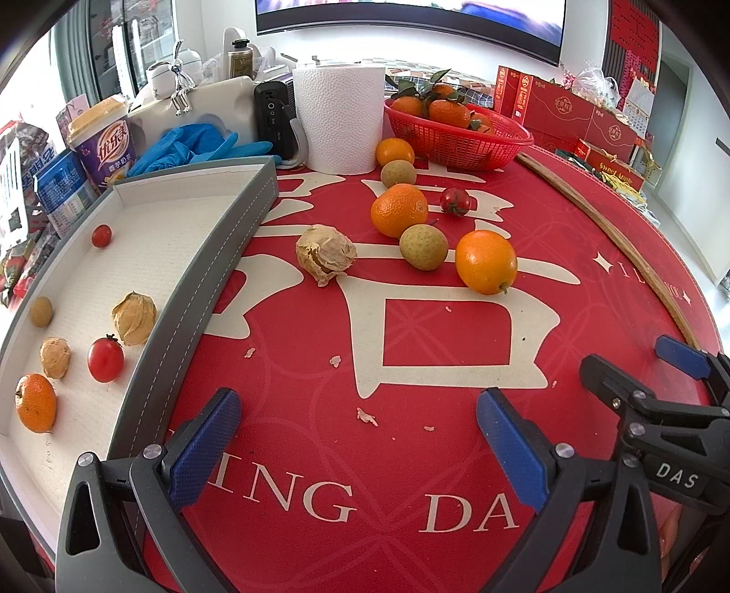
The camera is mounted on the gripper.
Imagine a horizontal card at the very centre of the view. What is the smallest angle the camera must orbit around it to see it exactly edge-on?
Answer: 52°
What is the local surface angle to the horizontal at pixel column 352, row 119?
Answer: 86°
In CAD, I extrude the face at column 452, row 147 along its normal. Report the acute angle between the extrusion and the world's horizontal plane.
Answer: 27°
